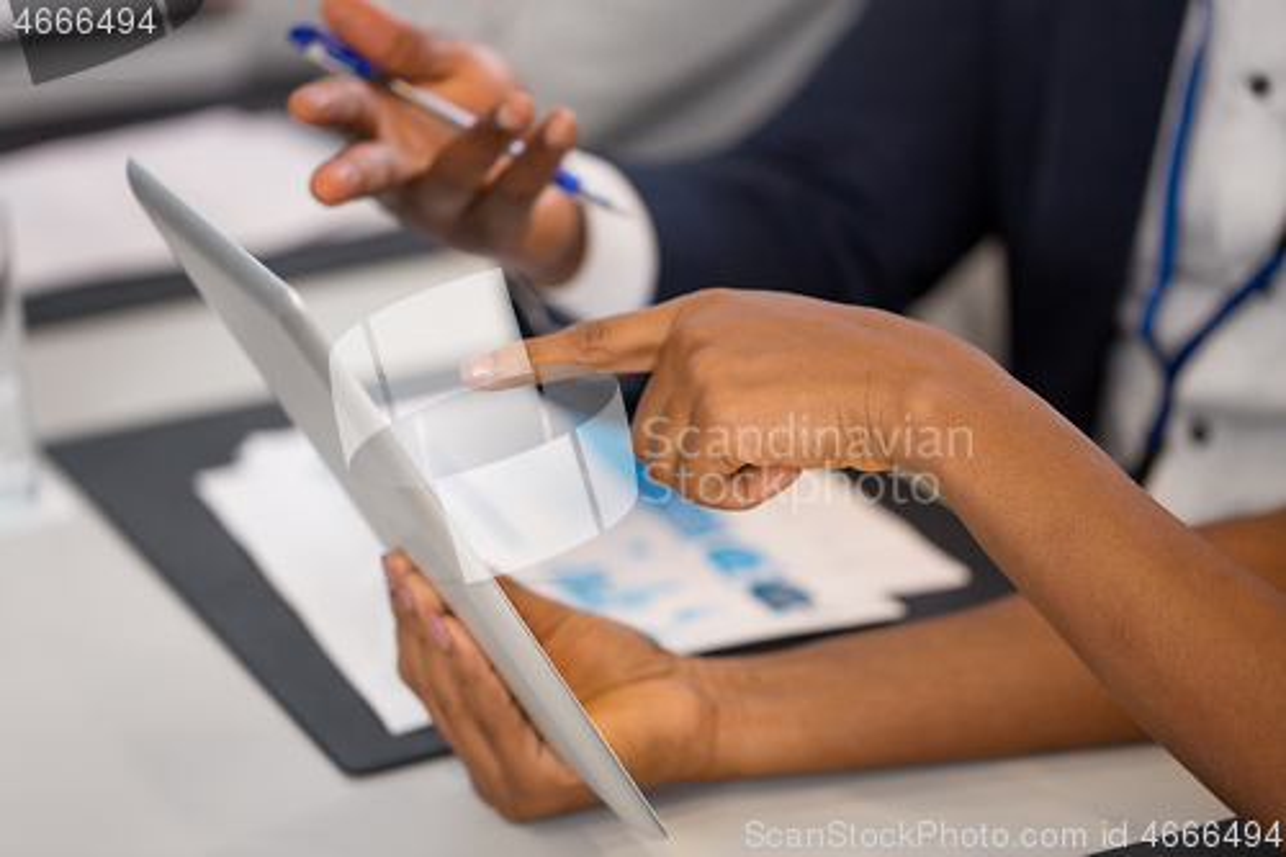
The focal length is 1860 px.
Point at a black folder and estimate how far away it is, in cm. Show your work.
Location: (268, 621)
Edge pixels: (52, 451), (1009, 590)
Size in pixels = sqrt((1009 - 52)^2 + (590 - 451)^2) = 967 px
Physical size ≈ 33.7 cm
Distance from the camera = focal length * physical size / size in pixels = 1860 * 33.7 / 967 = 64.8 cm
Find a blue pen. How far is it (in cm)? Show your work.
Location: (417, 96)
Edge pixels: (291, 29), (618, 207)
Size in pixels = sqrt((618 - 291)^2 + (207 - 29)^2) = 372 px
Physical size ≈ 13.3 cm
Distance from the camera = focal length * physical size / size in pixels = 1860 * 13.3 / 372 = 66.5 cm
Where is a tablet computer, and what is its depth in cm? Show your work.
Location: (397, 495)
Edge pixels: (140, 165), (654, 835)
Size in pixels = sqrt((654 - 140)^2 + (835 - 165)^2) = 844 px
Physical size ≈ 21.9 cm
Distance from the camera = focal length * physical size / size in pixels = 1860 * 21.9 / 844 = 48.3 cm
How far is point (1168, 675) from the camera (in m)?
0.47
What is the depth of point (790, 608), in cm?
61.4
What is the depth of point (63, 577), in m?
0.65
